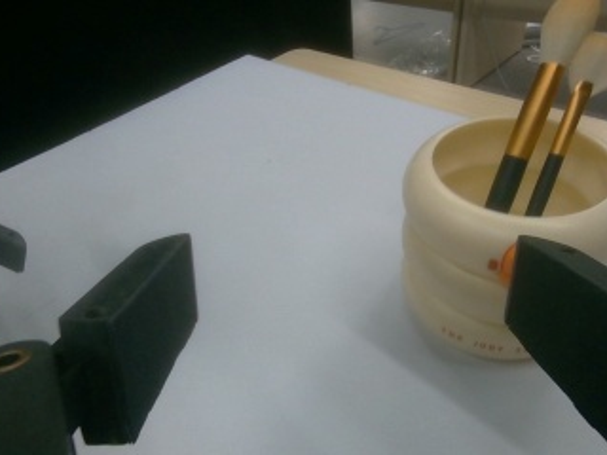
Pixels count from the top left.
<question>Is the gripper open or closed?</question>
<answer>It is open.</answer>
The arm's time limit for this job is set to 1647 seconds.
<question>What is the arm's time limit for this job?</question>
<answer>1647 seconds</answer>
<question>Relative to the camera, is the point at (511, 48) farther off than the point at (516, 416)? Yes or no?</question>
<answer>yes</answer>
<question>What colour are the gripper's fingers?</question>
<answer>The gripper's fingers are a dark, blackish green.</answer>
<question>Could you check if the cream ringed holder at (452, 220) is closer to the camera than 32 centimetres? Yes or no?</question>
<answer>yes</answer>
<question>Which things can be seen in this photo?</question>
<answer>A cream ringed holder with two brushes in it, a table with a pale surface, and the dark gripper fingers are in view.</answer>
